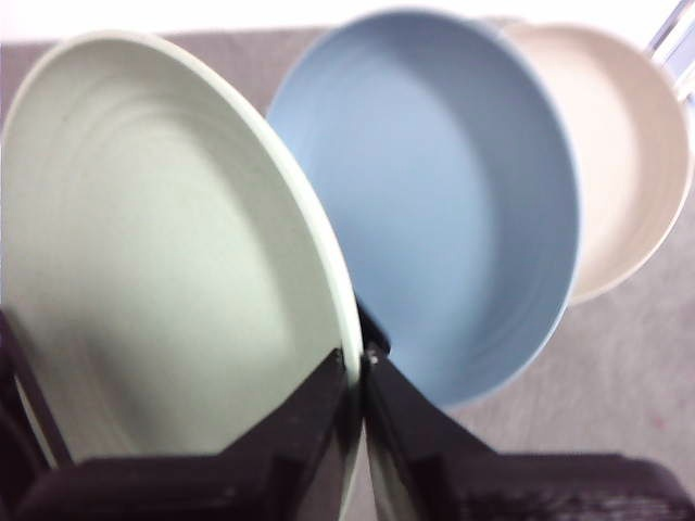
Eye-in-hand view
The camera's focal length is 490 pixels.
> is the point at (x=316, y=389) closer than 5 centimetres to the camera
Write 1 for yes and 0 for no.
0
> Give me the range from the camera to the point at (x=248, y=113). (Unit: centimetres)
The camera is 11.3 centimetres from the point at (x=248, y=113).
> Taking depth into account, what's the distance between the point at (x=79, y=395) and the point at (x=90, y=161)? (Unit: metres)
approx 0.100 metres
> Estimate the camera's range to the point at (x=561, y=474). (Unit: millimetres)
The point at (x=561, y=474) sits about 54 millimetres away.
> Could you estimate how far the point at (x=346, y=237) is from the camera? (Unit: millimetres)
It's 295 millimetres away.
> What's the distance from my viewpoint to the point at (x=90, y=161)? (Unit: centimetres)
Roughly 17.2 centimetres.
